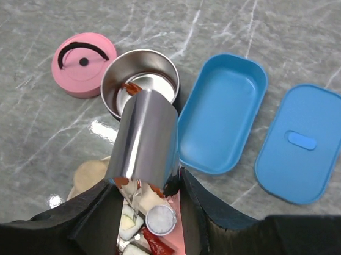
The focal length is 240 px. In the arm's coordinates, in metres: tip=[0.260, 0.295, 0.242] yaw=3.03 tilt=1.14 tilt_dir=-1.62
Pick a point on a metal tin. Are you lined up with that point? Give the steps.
Metal tin: at (120, 69)
Going straight down, the gripper lands at: (151, 174)
Error right in the image ≈ -0.085 m
Error up in the image ≈ 0.196 m
Image right, in the arm's axes = (cos(yaw), sin(yaw)) = (cos(3.03), sin(3.03)) = (-0.994, 0.111)
Image up, in the arm's axes = (-sin(yaw), cos(yaw)) = (-0.111, -0.994)
Move = error right * image right + error up * image up = -0.085 * (-0.994, 0.111) + 0.196 * (-0.111, -0.994) = (0.063, -0.204) m
Goal = tip + move = (0.260, 0.295) + (0.063, -0.204) = (0.323, 0.091) m
Distance to move = sqrt(0.063^2 + (-0.204)^2) = 0.214 m
Lined up (within 0.02 m)? 0.214 >= 0.02, so no
